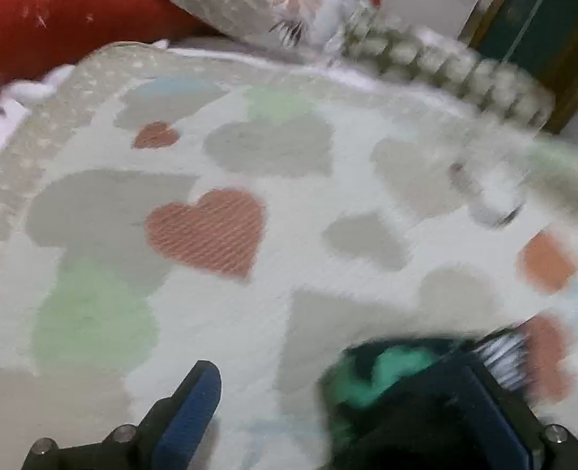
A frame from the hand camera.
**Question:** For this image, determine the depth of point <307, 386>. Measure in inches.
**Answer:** approximately 7 inches

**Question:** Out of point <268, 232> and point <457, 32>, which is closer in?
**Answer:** point <268, 232>

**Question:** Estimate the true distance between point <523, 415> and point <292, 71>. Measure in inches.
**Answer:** approximately 19 inches

